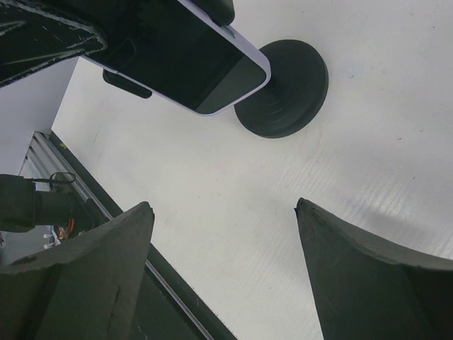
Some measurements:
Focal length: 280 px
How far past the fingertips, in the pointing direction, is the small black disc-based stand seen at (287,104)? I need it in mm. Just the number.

165

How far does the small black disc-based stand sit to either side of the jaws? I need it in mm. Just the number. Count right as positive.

66

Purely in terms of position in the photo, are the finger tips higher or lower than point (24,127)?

lower

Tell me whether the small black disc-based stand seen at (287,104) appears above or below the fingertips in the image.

above

